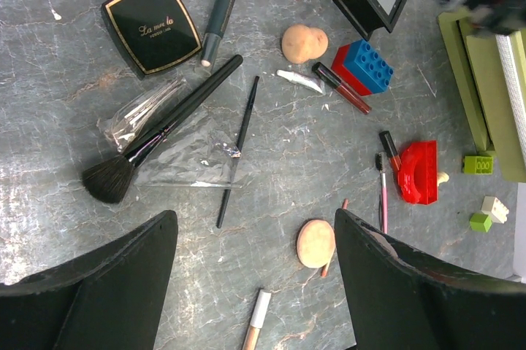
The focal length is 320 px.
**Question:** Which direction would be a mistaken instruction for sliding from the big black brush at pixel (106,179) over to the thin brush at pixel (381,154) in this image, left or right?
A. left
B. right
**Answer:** A

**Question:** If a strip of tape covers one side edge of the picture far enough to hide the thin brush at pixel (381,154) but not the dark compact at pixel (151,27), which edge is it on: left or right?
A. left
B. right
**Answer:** B

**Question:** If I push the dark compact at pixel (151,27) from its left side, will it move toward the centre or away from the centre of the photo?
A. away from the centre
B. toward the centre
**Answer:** B

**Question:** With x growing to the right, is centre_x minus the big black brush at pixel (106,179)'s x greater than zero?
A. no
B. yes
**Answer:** B

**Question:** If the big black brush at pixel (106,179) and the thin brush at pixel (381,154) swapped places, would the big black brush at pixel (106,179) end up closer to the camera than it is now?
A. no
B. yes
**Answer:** A

